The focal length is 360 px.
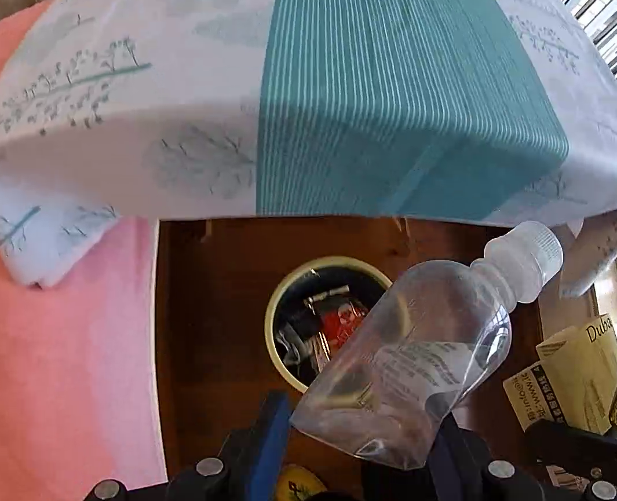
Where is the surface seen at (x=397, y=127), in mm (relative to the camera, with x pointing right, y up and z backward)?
(53, 78, -209)

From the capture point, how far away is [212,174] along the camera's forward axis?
9.65 inches

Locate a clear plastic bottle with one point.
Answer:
(410, 359)

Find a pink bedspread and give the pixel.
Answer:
(4, 325)

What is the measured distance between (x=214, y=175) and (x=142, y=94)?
82mm

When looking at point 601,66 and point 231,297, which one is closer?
point 601,66

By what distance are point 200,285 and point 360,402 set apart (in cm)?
75.5

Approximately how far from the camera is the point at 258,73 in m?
0.198

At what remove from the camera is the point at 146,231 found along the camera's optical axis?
43.6cm

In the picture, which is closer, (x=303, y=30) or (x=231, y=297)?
(x=303, y=30)

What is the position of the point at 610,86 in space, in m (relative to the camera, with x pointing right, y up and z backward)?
(0.347, 0.224, -0.281)

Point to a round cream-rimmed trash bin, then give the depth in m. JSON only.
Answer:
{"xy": [272, 319], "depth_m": 0.561}

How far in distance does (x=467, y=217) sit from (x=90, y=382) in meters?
0.405

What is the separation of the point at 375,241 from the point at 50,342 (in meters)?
0.755

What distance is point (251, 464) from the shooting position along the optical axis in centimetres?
7.4

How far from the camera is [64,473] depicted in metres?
0.223

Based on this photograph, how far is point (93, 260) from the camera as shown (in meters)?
0.315

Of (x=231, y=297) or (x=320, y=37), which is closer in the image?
(x=320, y=37)

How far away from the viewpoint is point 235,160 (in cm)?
23.1

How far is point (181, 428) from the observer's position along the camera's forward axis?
2.290 ft
